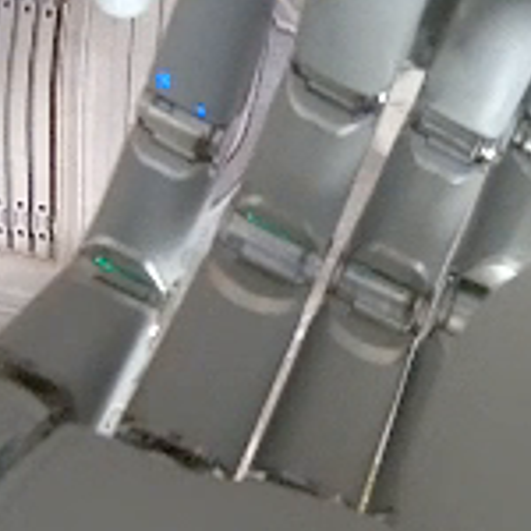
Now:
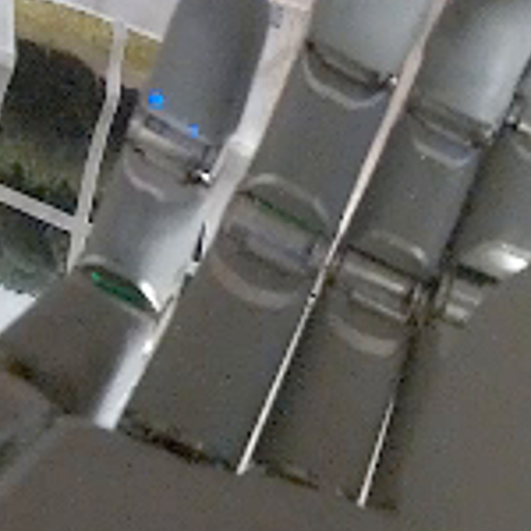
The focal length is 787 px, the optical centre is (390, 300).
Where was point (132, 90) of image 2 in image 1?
out of view
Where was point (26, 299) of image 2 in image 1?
out of view
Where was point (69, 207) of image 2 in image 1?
out of view
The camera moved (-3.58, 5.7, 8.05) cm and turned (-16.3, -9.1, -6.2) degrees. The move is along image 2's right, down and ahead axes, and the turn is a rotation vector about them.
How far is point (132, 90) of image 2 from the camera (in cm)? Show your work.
Same point in image 1: out of view, so can't triangulate
Depth ~ 50.2 cm
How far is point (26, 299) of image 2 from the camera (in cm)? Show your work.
Same point in image 1: out of view, so can't triangulate
Depth ~ 56.0 cm
